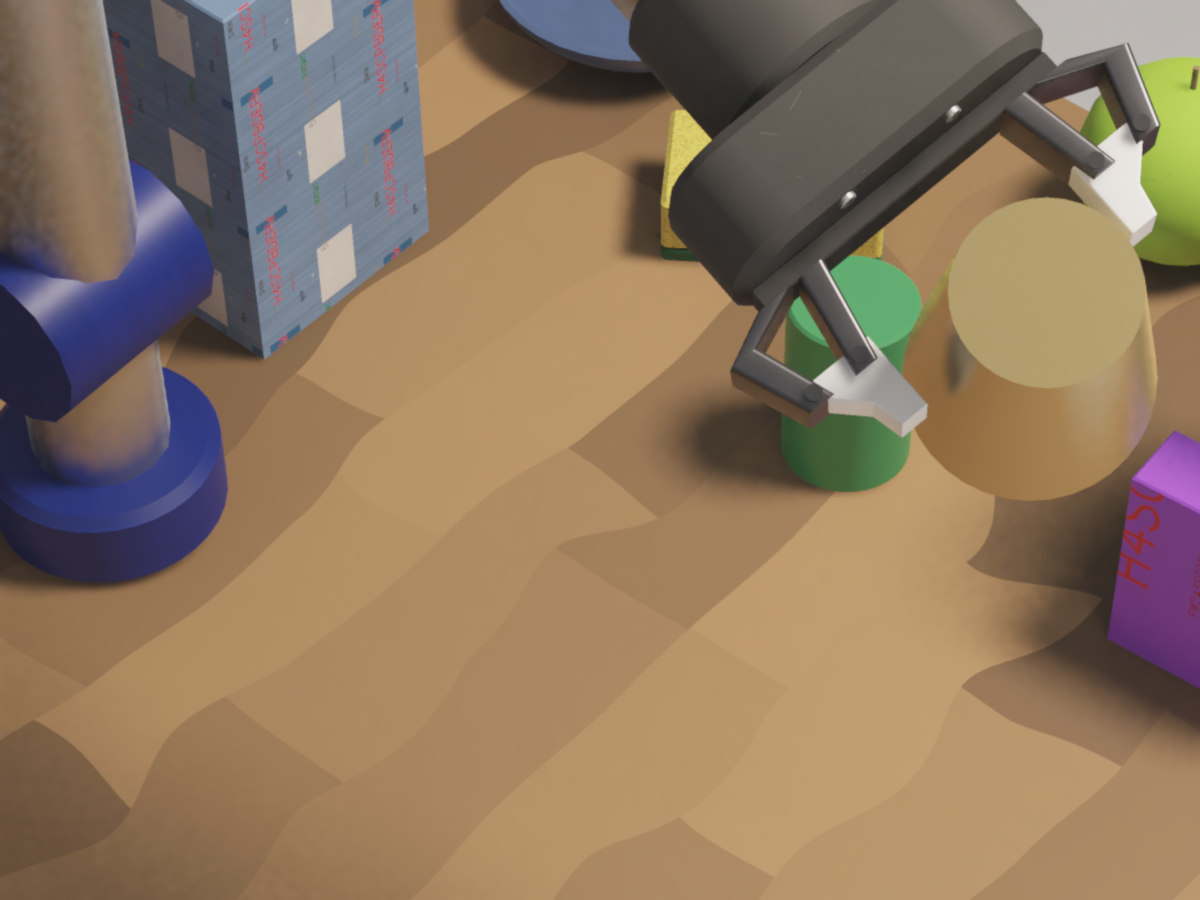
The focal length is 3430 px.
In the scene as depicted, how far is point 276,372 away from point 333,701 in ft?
0.528

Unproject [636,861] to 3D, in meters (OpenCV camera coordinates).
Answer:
(0.012, 0.137, 1.142)

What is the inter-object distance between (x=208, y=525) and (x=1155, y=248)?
37.1 centimetres

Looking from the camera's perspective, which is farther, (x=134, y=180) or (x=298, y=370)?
(x=298, y=370)

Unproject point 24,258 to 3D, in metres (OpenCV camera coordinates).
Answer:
(-0.190, -0.063, 1.131)

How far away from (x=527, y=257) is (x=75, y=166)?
273 millimetres

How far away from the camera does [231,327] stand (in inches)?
51.30

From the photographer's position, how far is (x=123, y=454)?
1.202 m

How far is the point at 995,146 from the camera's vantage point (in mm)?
1377

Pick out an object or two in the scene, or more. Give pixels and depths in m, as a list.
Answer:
- cup (1035,353): 0.814 m

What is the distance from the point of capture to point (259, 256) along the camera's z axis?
1.264m

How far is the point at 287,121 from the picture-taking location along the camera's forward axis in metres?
1.236

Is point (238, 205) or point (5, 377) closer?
point (5, 377)

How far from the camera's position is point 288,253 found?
1.278 metres

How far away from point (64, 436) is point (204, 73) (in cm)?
13.7

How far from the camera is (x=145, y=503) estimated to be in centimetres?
120.6

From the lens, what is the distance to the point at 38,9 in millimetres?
1054
